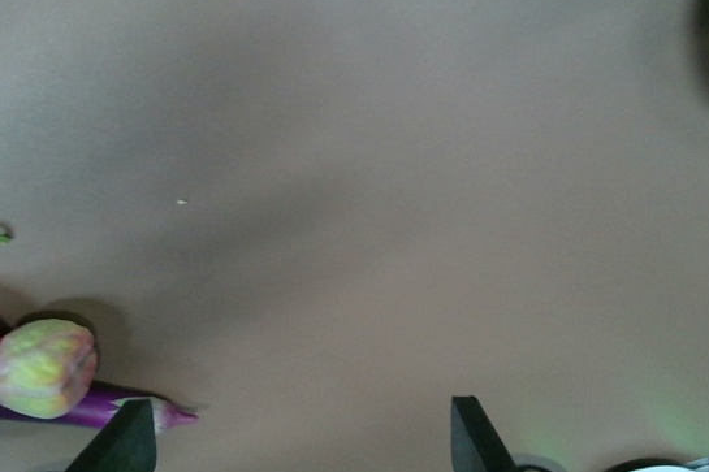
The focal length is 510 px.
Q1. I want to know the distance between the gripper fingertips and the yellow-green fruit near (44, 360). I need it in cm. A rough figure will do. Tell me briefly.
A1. Distance from the claw tips to the yellow-green fruit near (44, 360) is estimated at 30 cm.

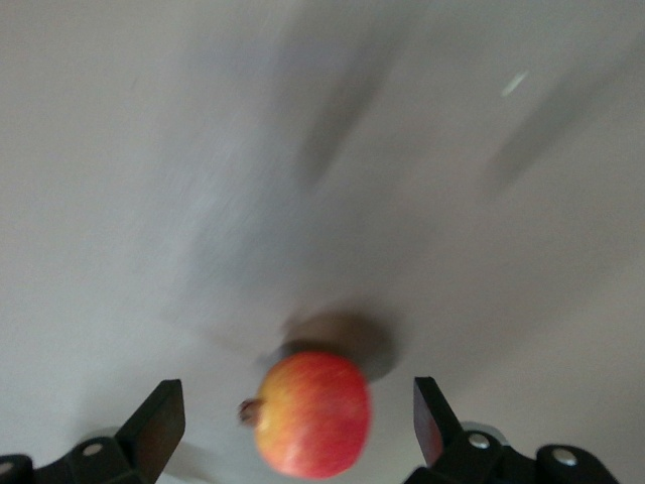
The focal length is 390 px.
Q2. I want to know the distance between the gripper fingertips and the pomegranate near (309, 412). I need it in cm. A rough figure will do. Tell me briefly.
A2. Distance from the claw tips to the pomegranate near (309, 412) is estimated at 7 cm.

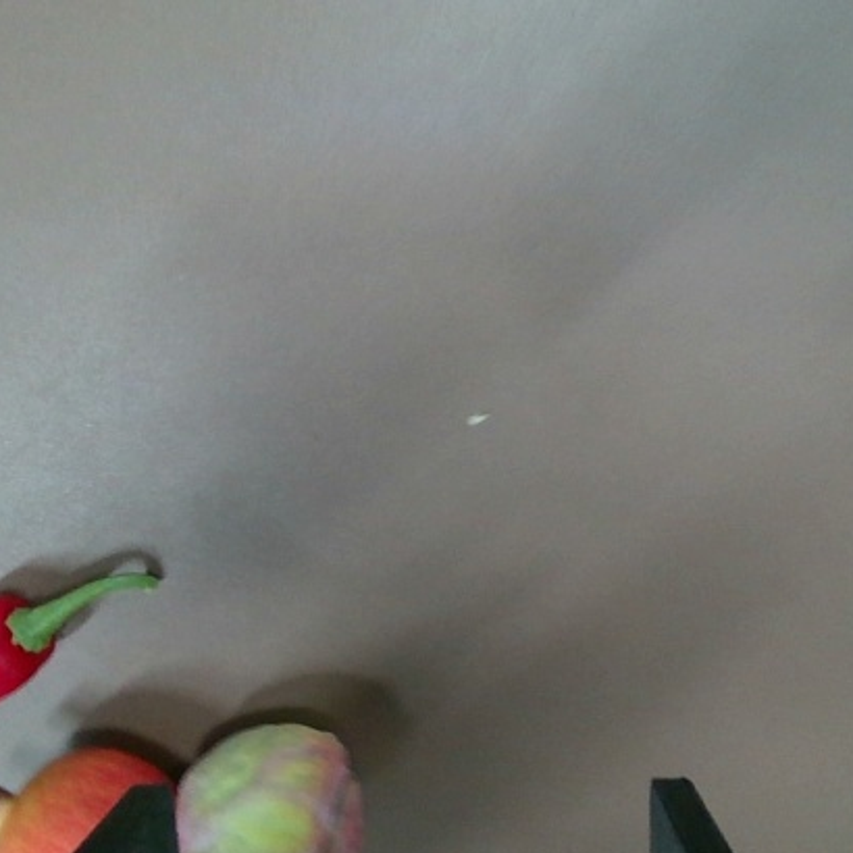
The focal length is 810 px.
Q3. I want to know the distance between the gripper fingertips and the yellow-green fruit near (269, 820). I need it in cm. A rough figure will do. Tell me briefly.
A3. Distance from the claw tips to the yellow-green fruit near (269, 820) is estimated at 15 cm.

